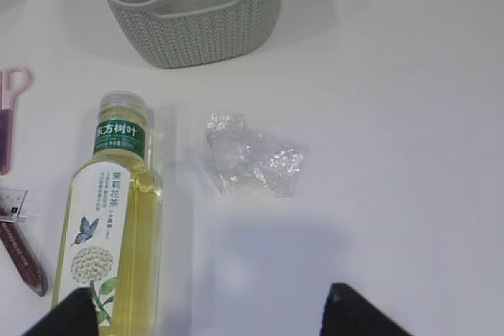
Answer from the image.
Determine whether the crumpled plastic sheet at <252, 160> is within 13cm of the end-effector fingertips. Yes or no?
No.
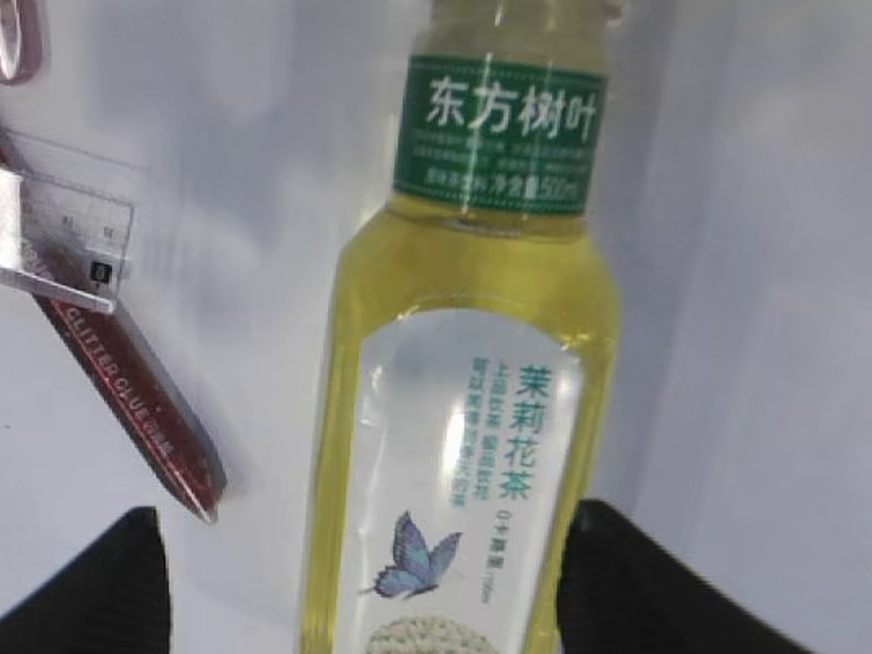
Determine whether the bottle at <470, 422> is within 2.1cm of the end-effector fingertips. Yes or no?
No.
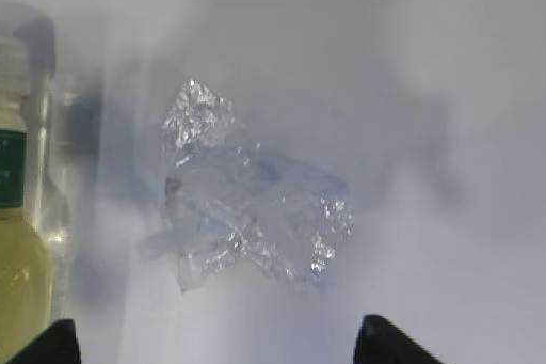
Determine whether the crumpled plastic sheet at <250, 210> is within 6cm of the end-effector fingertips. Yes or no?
No.
